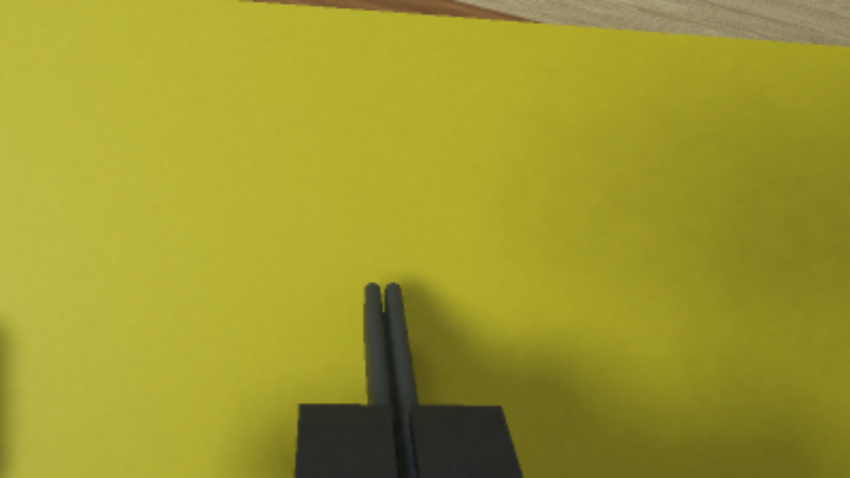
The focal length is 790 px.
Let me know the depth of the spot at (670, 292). 17.0 centimeters.
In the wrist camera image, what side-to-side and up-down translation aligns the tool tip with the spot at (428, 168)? 1.0 centimeters to the right, then 2.2 centimeters up.
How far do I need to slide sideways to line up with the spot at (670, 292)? 6.2 centimeters to the right.
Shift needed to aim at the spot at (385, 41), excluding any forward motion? 0.1 centimeters to the right, then 4.7 centimeters up.
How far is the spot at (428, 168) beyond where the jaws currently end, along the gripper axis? 2.0 centimeters.
